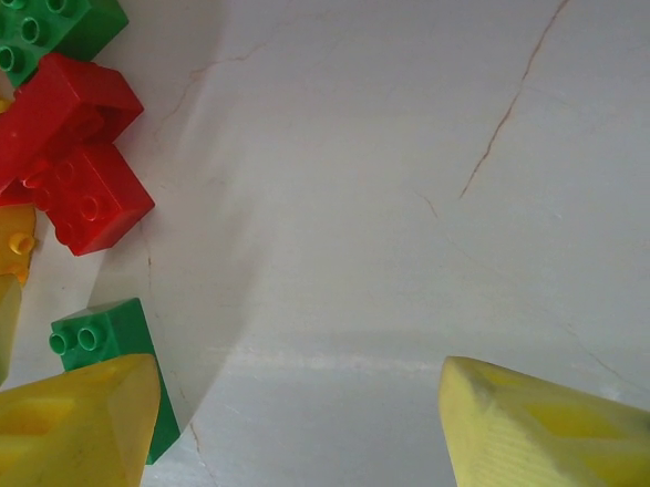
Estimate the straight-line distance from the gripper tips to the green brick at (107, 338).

About 10 centimetres straight-line.

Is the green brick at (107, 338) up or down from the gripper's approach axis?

Move down.

